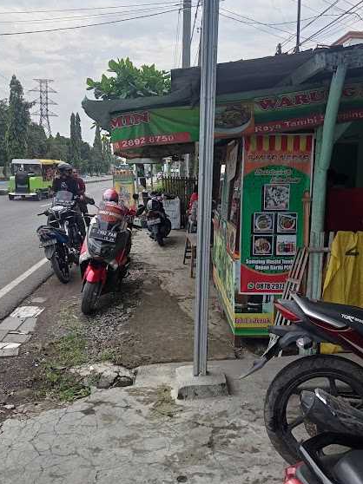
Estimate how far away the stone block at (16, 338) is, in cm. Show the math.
Endpoints: (4, 337), (29, 338)
Actual size ≈ 27.4 cm
Size in pixels = √((29 - 4)² + (338 - 337)²) = 25 px
Focal length ≈ 430 px
Distance = focal length · actual size / size in pixels = 430 · 27.4 / 25 = 471.3 cm
